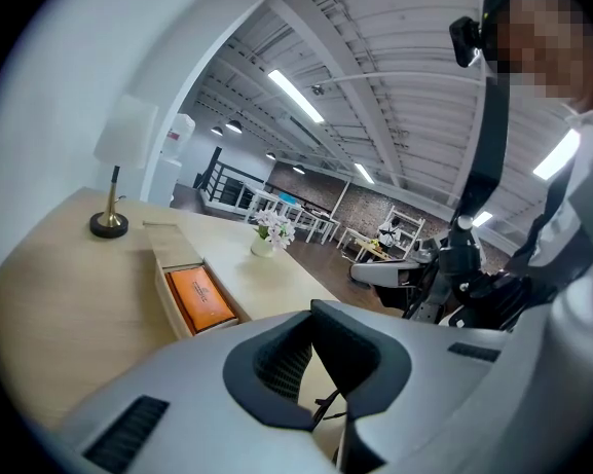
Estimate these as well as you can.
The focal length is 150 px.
Checking: how far is the pack at (200, 297) from my camera right now?
1) 0.07 m
2) 0.26 m
3) 0.14 m
Answer:
2)
Which is farther away in this picture, the point at (358, 130) or the point at (243, 111)?
1) the point at (243, 111)
2) the point at (358, 130)
Answer:
1)
Please report the distance between the lens and the point at (345, 141).
1) 0.35 m
2) 3.40 m
3) 0.75 m
4) 1.60 m
Answer:
2)
In this picture, how far from the camera is the point at (446, 147)?
1) 1.68 m
2) 2.86 m
3) 4.85 m
4) 8.23 m
Answer:
1)
What's the camera's distance to the point at (401, 207)?
1) 5.52 m
2) 3.94 m
Answer:
2)
closer one? the point at (366, 209) / the point at (209, 242)
1) the point at (209, 242)
2) the point at (366, 209)
Answer:
1)
Judging from the image, how far is the pack at (200, 297) from the point at (345, 141)?
1) 4.28 m
2) 2.95 m
3) 2.03 m
4) 1.40 m
Answer:
1)
